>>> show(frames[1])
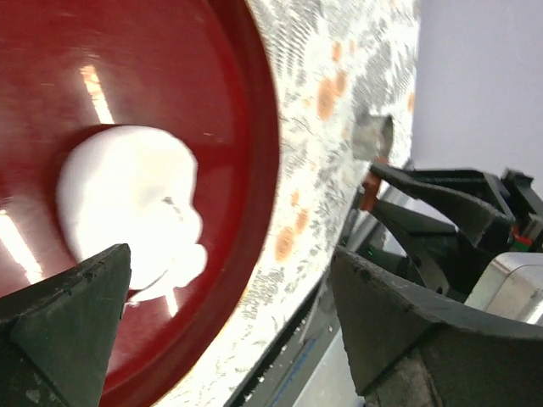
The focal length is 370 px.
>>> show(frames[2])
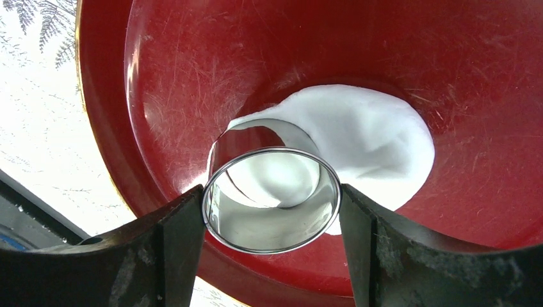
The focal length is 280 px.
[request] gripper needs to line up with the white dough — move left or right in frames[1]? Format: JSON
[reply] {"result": "left"}
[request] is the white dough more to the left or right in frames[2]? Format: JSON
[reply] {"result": "right"}
